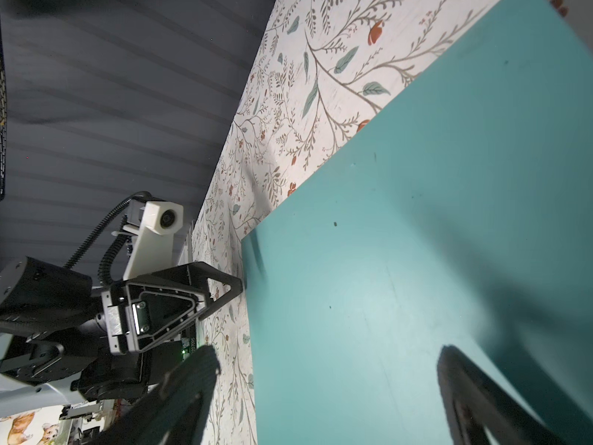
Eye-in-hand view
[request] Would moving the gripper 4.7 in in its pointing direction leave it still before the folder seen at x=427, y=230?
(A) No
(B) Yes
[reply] A
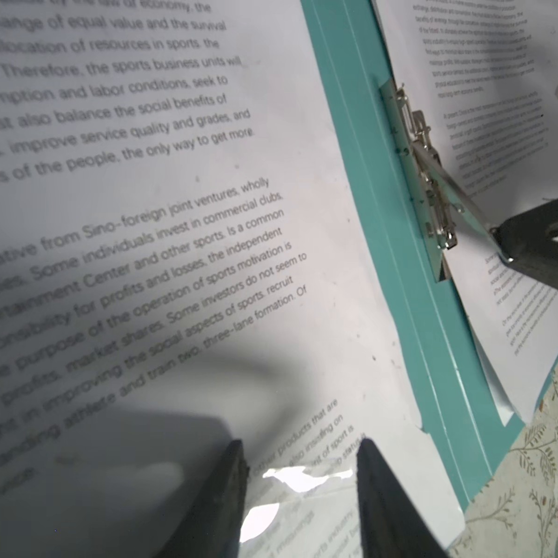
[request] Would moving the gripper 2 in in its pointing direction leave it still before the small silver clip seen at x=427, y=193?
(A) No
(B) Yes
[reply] B
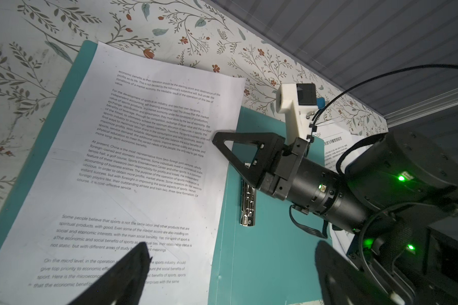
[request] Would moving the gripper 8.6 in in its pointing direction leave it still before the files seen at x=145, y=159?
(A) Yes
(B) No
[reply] B
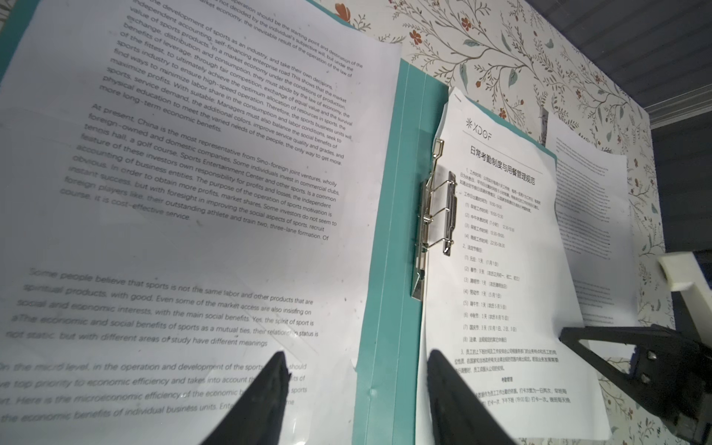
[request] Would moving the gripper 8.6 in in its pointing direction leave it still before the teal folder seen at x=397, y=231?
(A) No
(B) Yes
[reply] A
